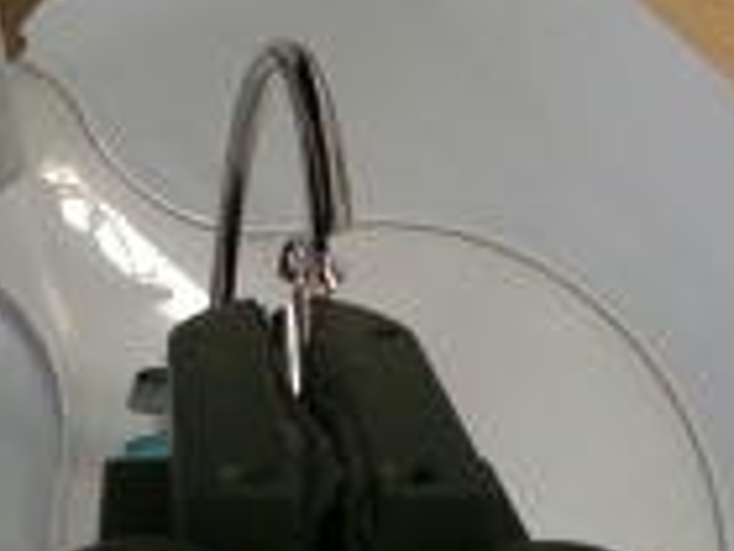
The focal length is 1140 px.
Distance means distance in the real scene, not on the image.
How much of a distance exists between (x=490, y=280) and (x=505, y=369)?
24 millimetres

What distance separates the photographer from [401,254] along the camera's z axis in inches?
12.05

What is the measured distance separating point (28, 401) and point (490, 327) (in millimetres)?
121

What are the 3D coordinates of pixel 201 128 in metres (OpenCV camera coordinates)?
(-0.046, -0.041, 0.316)

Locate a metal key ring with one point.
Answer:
(285, 160)

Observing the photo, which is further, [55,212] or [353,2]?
[353,2]

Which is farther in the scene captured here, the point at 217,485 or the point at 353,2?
the point at 353,2

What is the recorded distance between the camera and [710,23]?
382 mm

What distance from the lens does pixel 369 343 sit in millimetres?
114

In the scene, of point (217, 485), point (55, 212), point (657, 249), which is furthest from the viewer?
point (657, 249)

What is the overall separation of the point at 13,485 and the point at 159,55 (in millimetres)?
126

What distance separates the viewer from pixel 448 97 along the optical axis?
33.3cm

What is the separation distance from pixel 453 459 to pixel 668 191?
0.869ft

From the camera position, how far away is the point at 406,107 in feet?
1.080

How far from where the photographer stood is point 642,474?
302mm

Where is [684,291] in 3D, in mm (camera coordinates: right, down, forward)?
(85, 5, 330)

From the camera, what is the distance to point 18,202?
0.947 feet

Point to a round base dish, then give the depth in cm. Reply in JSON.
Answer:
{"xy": [574, 411], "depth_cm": 30.3}

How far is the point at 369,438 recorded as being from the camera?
0.087 m
